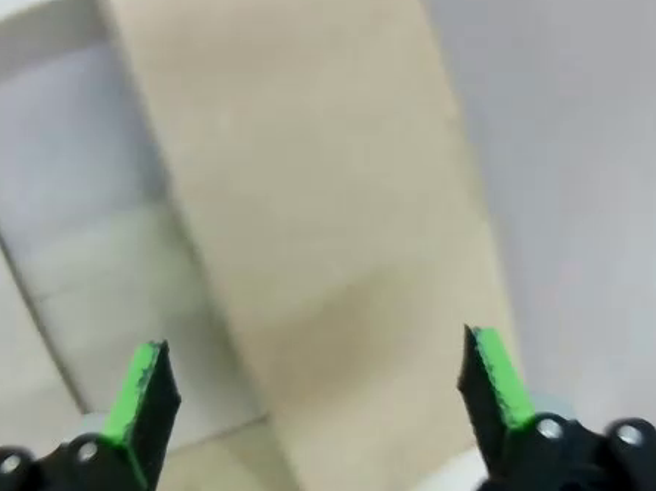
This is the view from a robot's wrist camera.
What's the distance from my viewpoint to the point at [115, 463]? Reply in plain English.
Answer:
Depth: 9 cm.
Estimate depth: the point at [208, 37]. Reply in plain English.
Answer:
The point at [208, 37] sits about 16 cm away.
The point at [323, 27] is it farther from camera than the point at [634, 232]? Answer yes or no.
Answer:
No.
